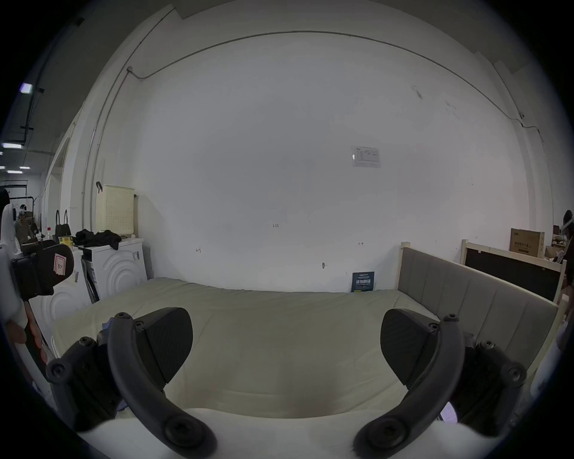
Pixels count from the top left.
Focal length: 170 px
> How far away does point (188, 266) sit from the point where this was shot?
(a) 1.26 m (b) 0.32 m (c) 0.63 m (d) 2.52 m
(a) 1.26 m
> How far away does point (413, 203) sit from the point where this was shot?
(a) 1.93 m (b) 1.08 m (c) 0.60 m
(b) 1.08 m
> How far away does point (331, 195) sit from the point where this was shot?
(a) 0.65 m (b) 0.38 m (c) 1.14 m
(c) 1.14 m
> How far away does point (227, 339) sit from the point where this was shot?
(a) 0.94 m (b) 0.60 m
(b) 0.60 m
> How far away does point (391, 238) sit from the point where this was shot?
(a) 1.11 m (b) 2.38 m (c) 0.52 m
(a) 1.11 m
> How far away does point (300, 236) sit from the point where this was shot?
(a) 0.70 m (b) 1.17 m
(b) 1.17 m
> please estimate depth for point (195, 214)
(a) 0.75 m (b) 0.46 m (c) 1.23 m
(c) 1.23 m
